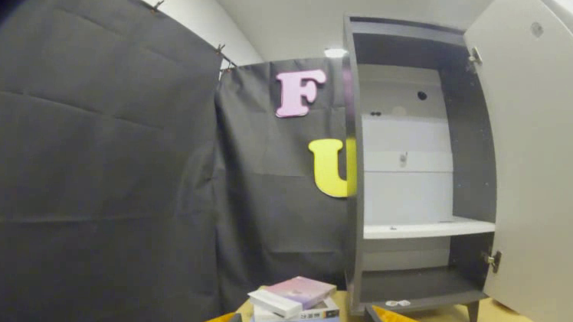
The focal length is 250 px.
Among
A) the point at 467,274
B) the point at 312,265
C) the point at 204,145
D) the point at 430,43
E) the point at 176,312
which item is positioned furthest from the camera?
the point at 204,145

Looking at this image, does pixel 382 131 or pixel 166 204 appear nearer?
pixel 382 131

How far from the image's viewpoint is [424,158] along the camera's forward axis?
2.496 ft

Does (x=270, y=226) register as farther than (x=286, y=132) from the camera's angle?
No

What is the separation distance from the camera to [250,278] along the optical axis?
3.541ft

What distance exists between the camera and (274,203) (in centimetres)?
115.4

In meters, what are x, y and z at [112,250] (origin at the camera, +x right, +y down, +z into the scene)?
(-0.600, 0.324, 0.627)

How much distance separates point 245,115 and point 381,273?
114.3cm

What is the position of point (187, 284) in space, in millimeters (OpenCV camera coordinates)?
(-452, 607, 893)

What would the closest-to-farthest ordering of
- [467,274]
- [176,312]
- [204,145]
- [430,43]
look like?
[467,274] < [430,43] < [176,312] < [204,145]

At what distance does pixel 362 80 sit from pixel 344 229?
734mm

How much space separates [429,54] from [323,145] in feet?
2.359

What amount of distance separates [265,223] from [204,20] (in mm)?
2288

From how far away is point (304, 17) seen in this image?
2.622 meters

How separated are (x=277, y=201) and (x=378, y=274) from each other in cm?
62.7

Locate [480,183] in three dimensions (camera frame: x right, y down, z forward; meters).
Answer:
(0.548, 0.057, 0.531)

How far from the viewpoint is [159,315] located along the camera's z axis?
2.274 ft

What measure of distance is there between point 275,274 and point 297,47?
11.331 ft

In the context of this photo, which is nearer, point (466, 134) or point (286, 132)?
point (466, 134)

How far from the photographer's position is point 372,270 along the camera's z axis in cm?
69.6

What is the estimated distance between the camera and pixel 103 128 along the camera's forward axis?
69.2cm

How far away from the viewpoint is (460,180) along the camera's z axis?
659 mm

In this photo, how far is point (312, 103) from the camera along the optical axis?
135.2 centimetres
